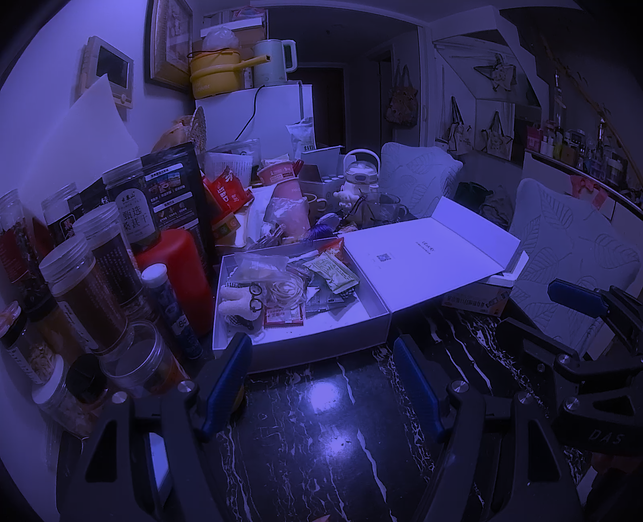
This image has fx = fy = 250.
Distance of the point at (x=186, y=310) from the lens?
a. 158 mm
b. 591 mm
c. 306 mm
c. 306 mm
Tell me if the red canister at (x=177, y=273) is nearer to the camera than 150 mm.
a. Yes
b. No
b. No
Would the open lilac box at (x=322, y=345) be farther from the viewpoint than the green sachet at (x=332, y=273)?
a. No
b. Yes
a. No
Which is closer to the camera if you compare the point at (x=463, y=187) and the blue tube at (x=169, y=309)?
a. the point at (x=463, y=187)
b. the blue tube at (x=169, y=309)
b. the blue tube at (x=169, y=309)
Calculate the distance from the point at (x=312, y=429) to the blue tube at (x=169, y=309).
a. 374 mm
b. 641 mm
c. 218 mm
c. 218 mm
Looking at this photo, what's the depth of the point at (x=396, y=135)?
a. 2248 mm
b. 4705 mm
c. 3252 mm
a. 2248 mm
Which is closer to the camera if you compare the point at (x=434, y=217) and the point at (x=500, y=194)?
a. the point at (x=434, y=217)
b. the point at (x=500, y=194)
a. the point at (x=434, y=217)
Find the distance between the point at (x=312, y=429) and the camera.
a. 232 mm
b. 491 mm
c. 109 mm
a. 232 mm
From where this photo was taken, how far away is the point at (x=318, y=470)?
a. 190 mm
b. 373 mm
a. 190 mm
